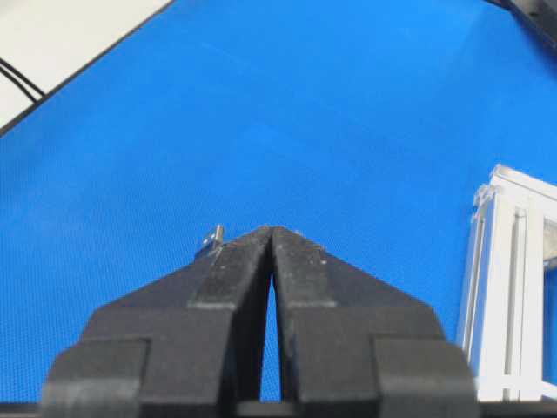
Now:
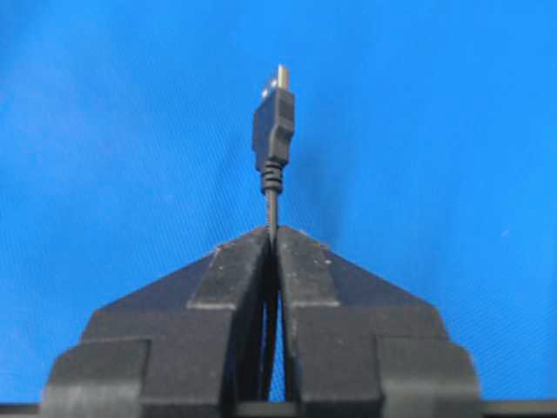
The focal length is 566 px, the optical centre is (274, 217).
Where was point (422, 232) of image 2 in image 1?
hidden
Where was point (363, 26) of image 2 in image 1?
[308, 193]
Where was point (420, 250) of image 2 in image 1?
hidden
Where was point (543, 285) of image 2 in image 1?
hidden
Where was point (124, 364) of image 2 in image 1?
on the gripper
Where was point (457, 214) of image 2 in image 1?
hidden
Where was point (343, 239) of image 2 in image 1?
[274, 345]
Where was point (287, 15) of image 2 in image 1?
[253, 178]
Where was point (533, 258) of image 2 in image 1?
hidden
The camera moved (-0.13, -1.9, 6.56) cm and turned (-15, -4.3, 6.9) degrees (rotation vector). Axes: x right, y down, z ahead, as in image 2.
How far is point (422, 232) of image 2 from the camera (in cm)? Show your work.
Match in image 1: hidden, so can't triangulate
Depth ≈ 19.8 cm
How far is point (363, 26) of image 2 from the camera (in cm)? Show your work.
Match in image 1: (308, 193)
Lens distortion: small
With the camera's turn undone = (308, 193) rotated by (15, 4.3, -6.9) degrees = (341, 32)
Parallax in x = 341 − 363 = -22 px
Pixels from centre = 341 − 274 = 67 px
Depth = (focal length × move right − pixels from centre × move ahead) ÷ parallax = (566 × (-0.13) − 67 × 6.56) ÷ (-22) = (-73.58 − 439.52) ÷ (-22) = -513.1 ÷ (-22) = 23.3 cm
